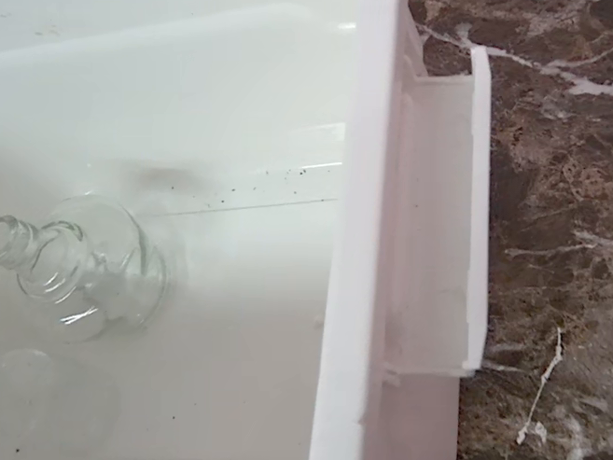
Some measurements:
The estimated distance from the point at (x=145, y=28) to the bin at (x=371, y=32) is 15.9 centimeters.
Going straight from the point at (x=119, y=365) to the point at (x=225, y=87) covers 17.5 centimeters.
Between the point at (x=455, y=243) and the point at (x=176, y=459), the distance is 25.5 centimeters.
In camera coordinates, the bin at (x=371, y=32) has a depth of 18.4 centimeters.
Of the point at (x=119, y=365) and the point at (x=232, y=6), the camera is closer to the point at (x=232, y=6).
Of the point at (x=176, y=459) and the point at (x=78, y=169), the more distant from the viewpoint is the point at (x=78, y=169).
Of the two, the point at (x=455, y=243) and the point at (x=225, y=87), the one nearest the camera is the point at (x=455, y=243).
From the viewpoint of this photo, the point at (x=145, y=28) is 31.2 centimeters away.
